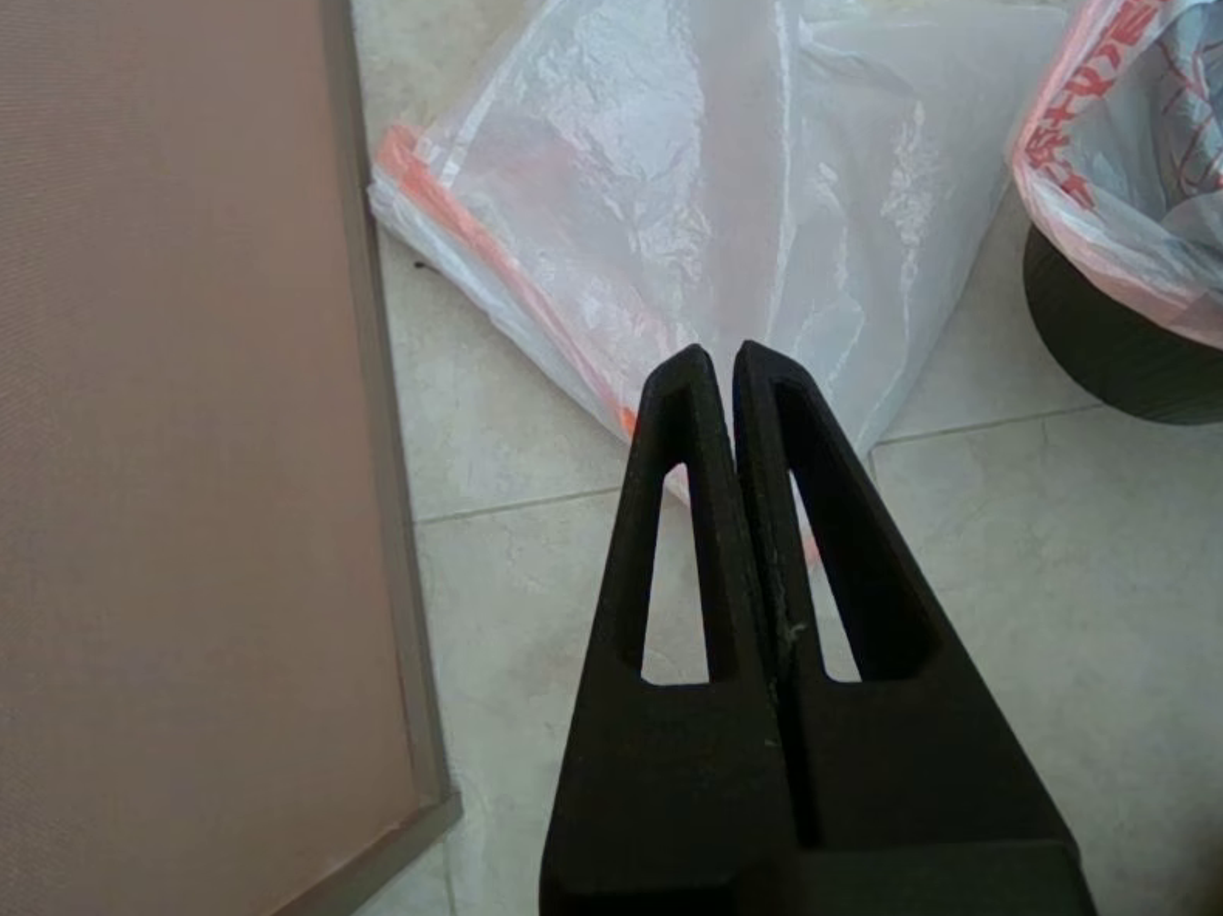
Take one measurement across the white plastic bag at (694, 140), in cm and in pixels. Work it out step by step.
Real span ≈ 34.1 cm
Opposite edges: (513, 37), (959, 292)
Span in the image = √((959 - 513)² + (292 - 37)²) = 514 px
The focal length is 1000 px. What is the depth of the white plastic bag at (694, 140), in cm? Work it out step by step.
Depth = focal length × real span / span in the image = 1000 × 34.1 / 514 = 66.3 cm
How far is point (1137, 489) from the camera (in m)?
0.64
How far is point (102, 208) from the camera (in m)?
0.39
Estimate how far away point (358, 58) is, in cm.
76.3
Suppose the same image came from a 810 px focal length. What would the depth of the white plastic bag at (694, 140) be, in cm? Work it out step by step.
Depth = focal length × real span / span in the image = 810 × 34.1 / 514 = 53.7 cm
